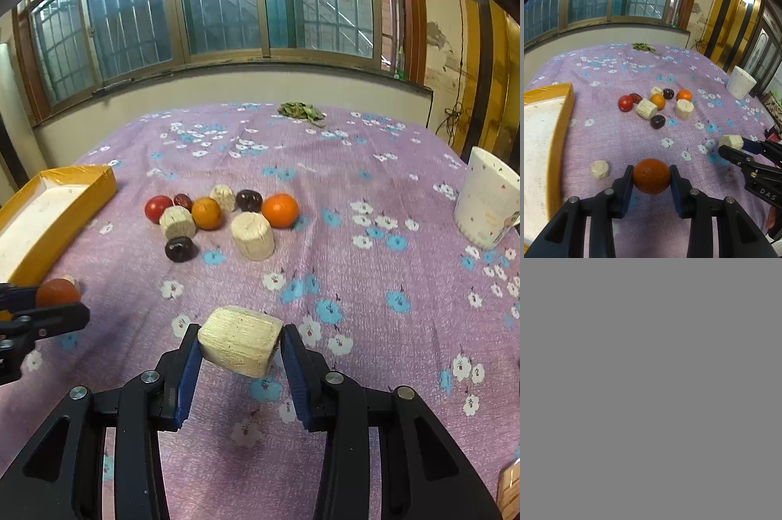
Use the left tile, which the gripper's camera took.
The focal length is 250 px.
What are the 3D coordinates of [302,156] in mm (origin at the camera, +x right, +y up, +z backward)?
(66, 155, -345)

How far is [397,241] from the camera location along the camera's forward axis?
0.227m

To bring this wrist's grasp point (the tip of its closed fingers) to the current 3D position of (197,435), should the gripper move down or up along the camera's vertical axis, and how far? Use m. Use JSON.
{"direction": "down", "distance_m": 0.068}

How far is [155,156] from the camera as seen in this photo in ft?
1.253

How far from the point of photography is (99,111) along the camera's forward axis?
3.700ft

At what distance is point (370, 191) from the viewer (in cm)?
28.7

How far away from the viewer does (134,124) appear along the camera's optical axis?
1.807 ft

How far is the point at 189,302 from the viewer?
7.34 inches

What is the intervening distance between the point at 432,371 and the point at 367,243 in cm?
13.5

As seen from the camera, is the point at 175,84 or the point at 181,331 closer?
the point at 181,331

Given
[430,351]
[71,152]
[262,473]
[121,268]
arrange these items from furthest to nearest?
[71,152]
[121,268]
[430,351]
[262,473]

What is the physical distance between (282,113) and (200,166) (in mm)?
307

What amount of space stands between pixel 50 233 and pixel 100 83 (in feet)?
5.448

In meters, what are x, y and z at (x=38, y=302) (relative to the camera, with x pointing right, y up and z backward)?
(-0.155, -0.029, -0.118)

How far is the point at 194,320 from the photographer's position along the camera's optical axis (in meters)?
0.176

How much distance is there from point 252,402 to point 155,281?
0.131 metres

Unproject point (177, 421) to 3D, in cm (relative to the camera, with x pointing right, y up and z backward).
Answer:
(-2.4, -4.9, -6.0)

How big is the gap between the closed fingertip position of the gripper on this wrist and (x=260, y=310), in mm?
54

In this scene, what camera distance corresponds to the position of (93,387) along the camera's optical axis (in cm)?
13.4

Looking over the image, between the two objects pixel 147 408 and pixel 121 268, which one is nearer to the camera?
pixel 147 408

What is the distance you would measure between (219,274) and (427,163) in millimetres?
428

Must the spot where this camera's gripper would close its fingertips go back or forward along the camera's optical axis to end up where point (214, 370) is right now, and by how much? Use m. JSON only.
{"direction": "forward", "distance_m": 0.022}

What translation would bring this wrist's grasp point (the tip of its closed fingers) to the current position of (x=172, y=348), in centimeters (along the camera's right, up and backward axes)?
(-5.2, -2.3, -3.2)

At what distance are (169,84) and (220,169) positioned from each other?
1189 millimetres

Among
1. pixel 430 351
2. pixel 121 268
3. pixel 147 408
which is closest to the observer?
pixel 147 408

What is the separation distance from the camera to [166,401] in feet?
0.212

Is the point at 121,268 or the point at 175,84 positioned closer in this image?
the point at 121,268
